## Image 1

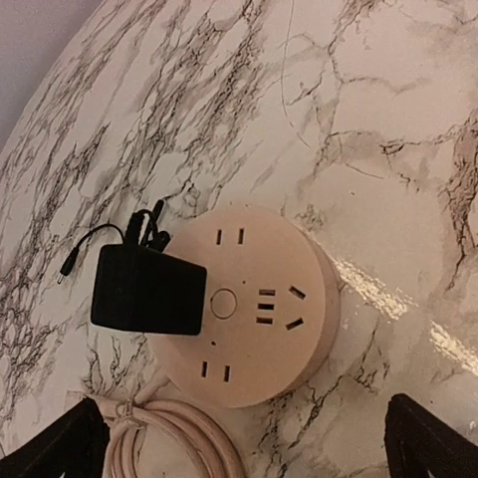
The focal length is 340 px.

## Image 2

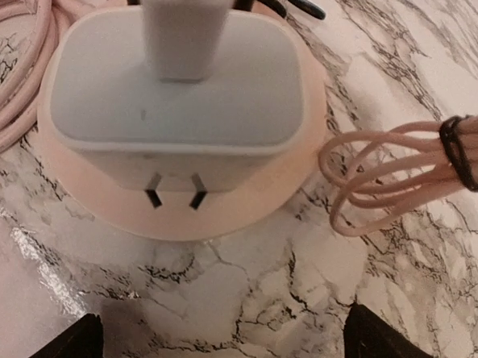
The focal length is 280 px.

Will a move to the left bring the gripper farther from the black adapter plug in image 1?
No.
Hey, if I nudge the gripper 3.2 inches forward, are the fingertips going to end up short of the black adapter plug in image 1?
No.
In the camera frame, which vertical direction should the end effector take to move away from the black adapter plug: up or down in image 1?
Down.
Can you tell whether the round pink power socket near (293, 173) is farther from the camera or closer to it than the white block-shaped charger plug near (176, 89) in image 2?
Farther.
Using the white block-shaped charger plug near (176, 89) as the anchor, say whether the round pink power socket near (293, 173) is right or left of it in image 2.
Right.
